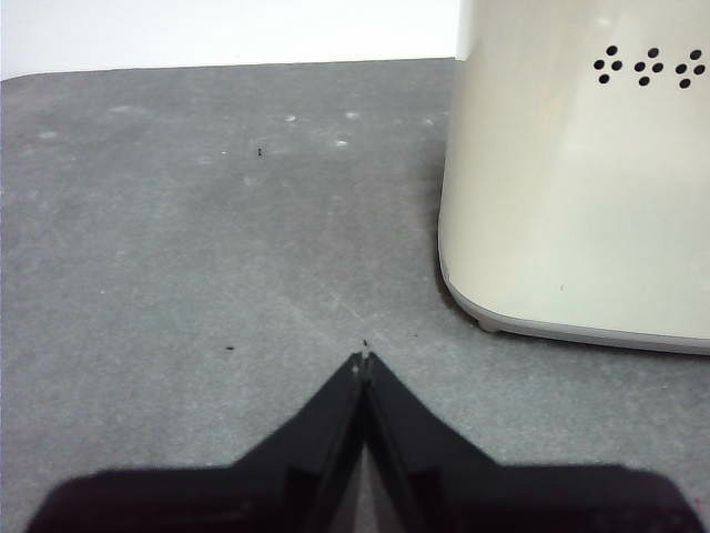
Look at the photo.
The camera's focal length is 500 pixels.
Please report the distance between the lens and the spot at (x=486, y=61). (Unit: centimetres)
19.8 cm
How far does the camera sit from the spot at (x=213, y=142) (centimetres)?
48.1 cm
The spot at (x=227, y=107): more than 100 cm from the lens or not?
no
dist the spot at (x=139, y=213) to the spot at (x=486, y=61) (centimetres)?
28.6 cm
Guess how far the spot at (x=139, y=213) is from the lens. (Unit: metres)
0.381 m
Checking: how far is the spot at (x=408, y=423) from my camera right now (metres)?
0.092 m
